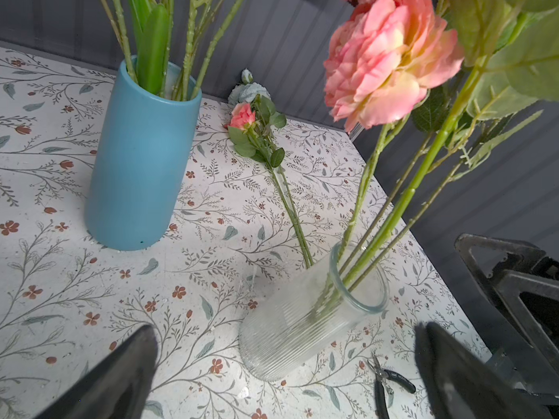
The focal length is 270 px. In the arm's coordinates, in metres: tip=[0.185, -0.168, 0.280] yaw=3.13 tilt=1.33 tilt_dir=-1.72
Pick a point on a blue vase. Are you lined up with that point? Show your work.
Blue vase: at (142, 162)
Spot straight below the gripper: below the picture
Error right in the picture ~ -0.094 m
Error up in the picture ~ 0.171 m
Picture right, in the arm's axes = (cos(yaw), sin(yaw)) = (cos(3.13), sin(3.13)) = (-1.000, 0.012)
Picture up, in the arm's axes = (-sin(yaw), cos(yaw)) = (-0.012, -1.000)
Move = error right * picture right + error up * picture up = -0.094 * (-1.000, 0.012) + 0.171 * (-0.012, -1.000) = (0.092, -0.172) m
Target = tip + move = (0.185, -0.168) + (0.092, -0.172) = (0.277, -0.340) m
Length of the move = sqrt(0.092**2 + (-0.172)**2) = 0.195 m
Lined up (within 0.02 m)? 0.195 >= 0.02, so no
